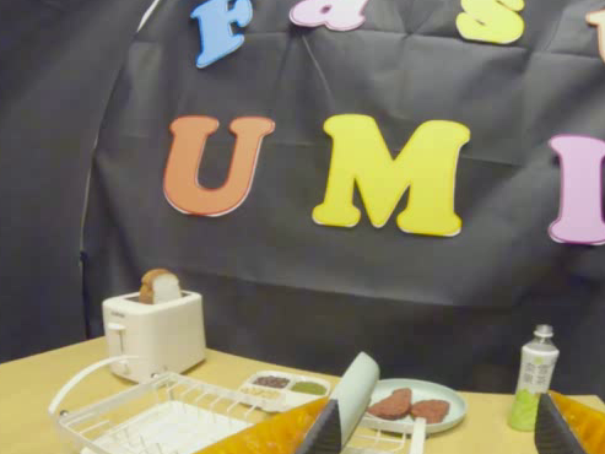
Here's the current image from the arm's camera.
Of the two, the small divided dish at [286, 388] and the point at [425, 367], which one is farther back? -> The point at [425, 367]
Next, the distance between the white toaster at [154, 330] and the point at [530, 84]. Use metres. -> 1.02m
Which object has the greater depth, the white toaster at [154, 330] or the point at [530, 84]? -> The point at [530, 84]
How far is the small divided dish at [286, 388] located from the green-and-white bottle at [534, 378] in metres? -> 0.44m
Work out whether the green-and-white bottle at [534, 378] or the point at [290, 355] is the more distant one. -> The point at [290, 355]
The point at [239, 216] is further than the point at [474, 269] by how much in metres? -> 0.18m
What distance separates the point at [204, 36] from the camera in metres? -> 1.07m
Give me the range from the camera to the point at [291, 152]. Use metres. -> 0.95m
